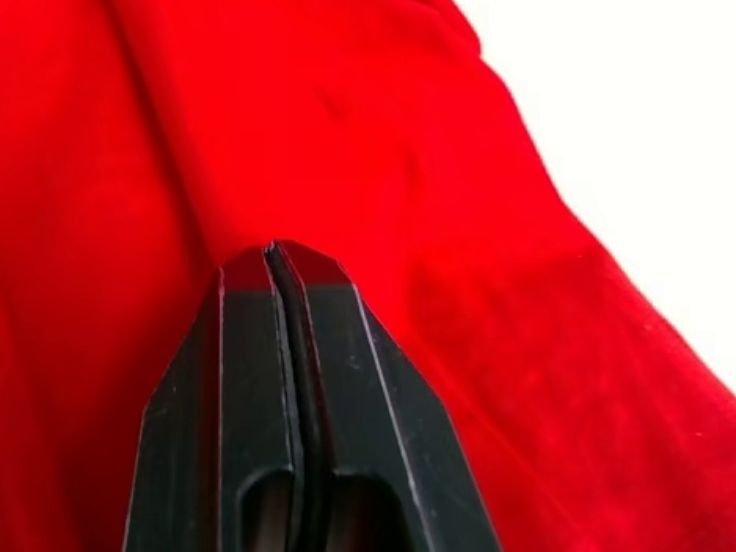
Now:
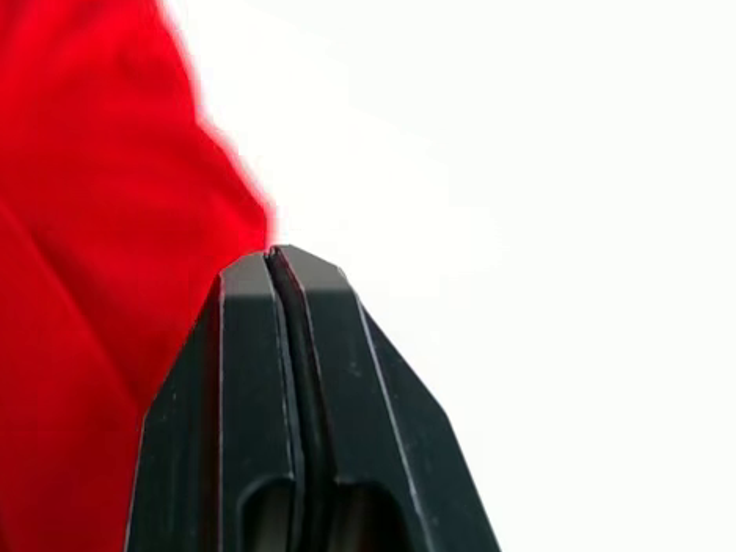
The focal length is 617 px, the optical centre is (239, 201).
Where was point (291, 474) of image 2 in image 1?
on the gripper
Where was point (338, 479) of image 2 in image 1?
on the gripper
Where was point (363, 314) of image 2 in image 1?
on the gripper
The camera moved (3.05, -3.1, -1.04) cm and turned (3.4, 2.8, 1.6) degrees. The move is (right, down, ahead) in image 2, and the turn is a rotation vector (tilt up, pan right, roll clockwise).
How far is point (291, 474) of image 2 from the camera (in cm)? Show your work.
Match in image 1: it moves with the camera, so can't triangulate
Depth ≈ 5.6 cm
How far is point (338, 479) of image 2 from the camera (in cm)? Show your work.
Match in image 1: it moves with the camera, so can't triangulate
Depth ≈ 5.5 cm
